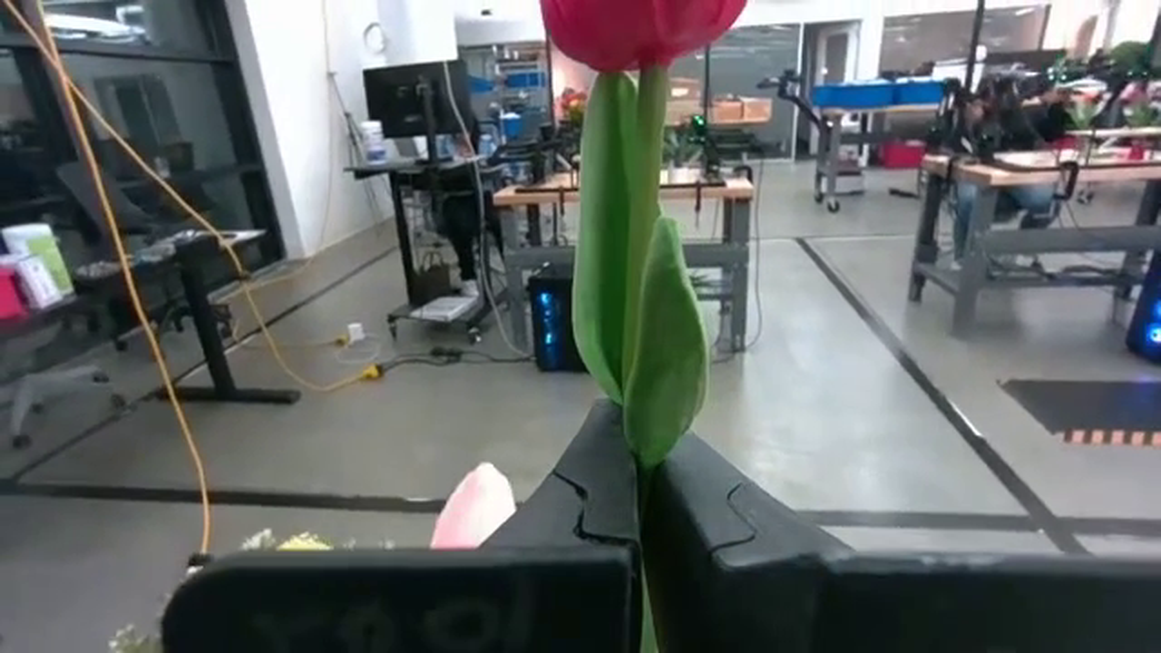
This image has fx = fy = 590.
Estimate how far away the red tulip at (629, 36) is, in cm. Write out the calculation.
Physical size ≈ 2.5 cm
Opposite edges: (552, 36), (717, 36)
Apparent size = 717 − 552 = 165 px
Distance from the camera = focal length × physical size / apparent size = 590 × 2.5 / 165 = 8.9 cm
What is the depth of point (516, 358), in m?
3.144
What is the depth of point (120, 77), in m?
3.958
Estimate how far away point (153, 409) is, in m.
2.810
